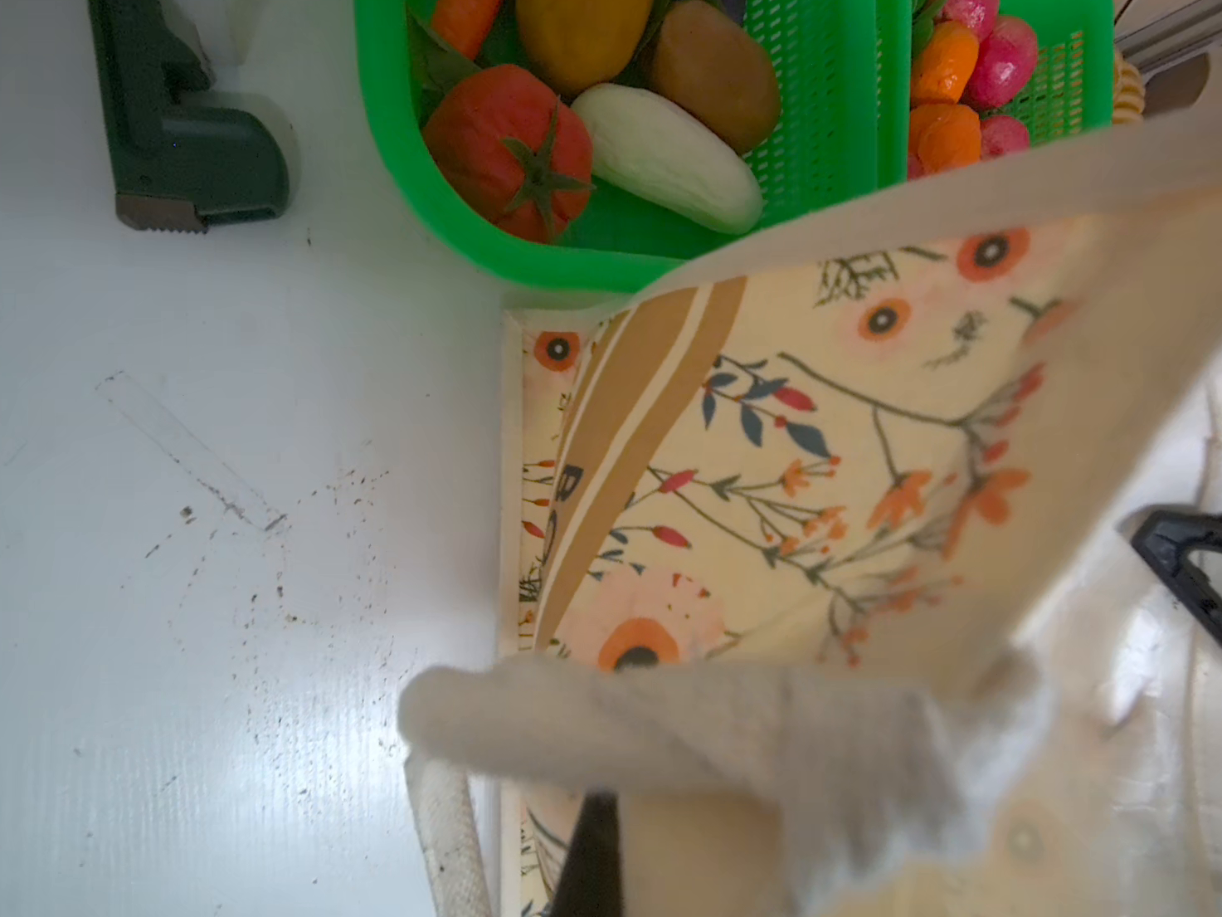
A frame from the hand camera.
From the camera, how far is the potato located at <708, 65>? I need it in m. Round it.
0.30
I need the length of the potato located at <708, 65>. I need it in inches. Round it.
3
